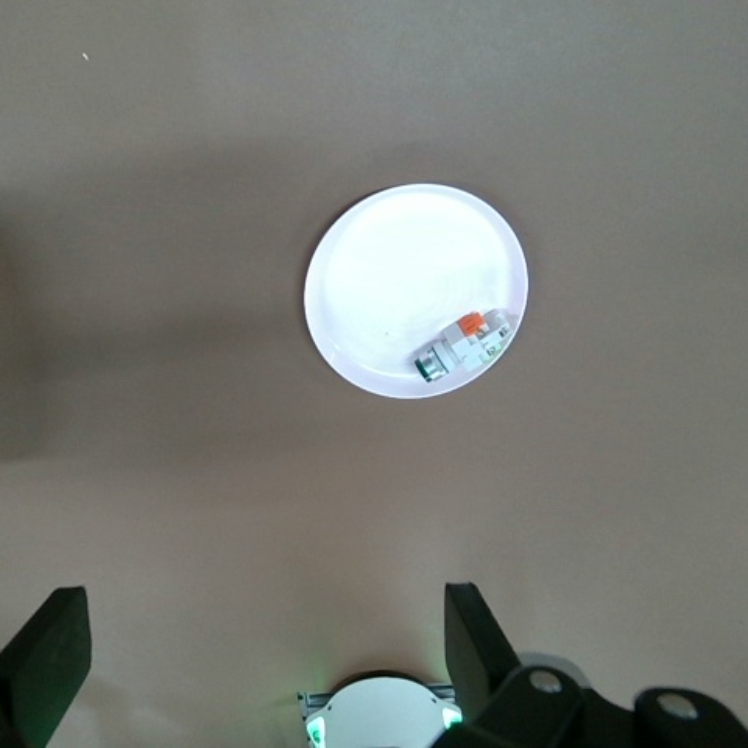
Q1. Left of the end effector or right of it, where's the plate near (x=419, y=256)?
A1. Right

Q2. Robot, how far forward along the gripper's pointing direction is the plate near (x=419, y=256) from your fingertips in mm?
A2. 351 mm

